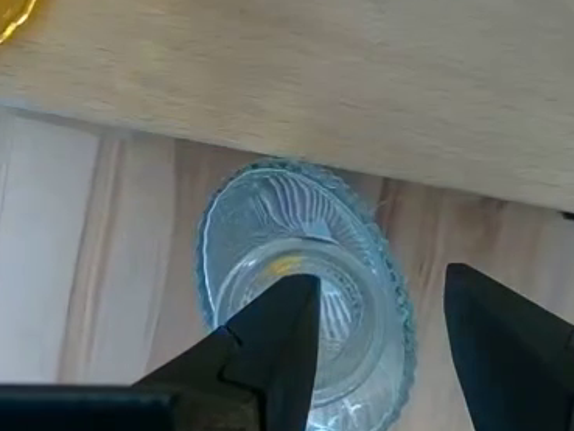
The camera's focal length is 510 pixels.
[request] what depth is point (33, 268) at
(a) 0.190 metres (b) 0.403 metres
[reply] (a)
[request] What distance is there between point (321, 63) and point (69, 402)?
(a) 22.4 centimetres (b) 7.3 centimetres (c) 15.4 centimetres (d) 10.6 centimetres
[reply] (d)
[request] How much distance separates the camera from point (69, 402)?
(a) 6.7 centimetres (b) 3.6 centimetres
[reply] (b)
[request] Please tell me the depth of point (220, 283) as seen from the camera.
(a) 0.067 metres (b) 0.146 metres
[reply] (b)
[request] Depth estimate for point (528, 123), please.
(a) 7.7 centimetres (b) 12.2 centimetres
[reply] (b)
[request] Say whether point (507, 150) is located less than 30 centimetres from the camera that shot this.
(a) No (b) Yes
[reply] (b)
